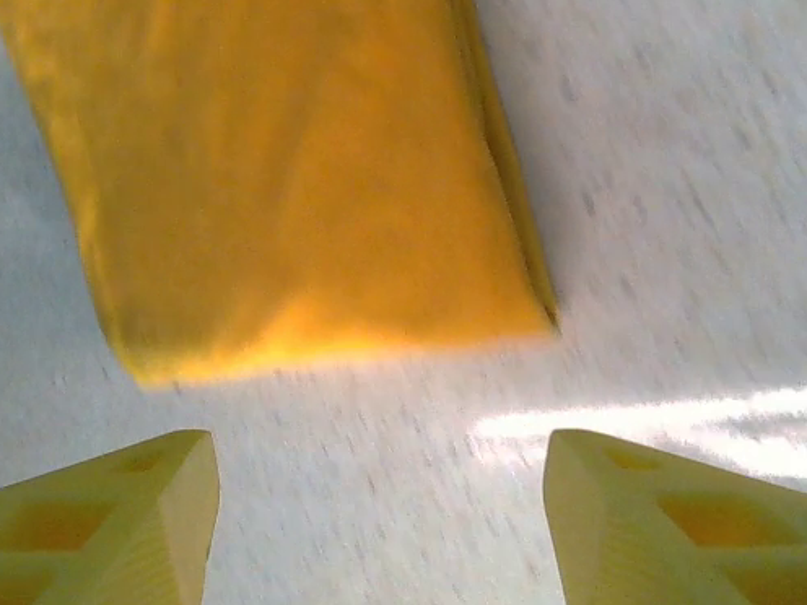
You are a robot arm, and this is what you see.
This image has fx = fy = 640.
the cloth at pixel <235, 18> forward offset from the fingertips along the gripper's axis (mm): 169
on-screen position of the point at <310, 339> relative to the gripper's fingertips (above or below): above
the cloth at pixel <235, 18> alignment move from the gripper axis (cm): 5 left, 4 up
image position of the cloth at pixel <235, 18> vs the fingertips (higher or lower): higher
